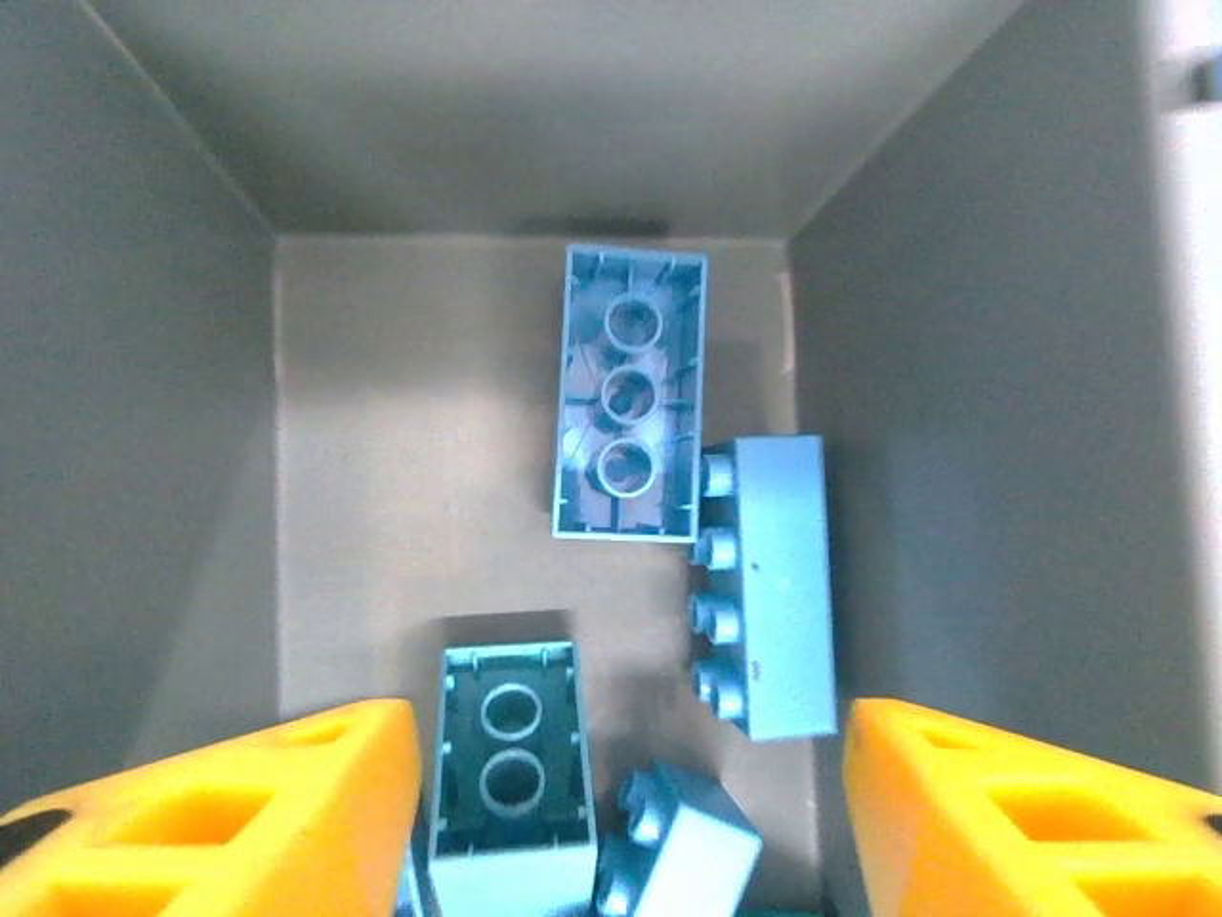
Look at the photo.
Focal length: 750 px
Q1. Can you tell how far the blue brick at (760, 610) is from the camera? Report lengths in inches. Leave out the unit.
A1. 6.2

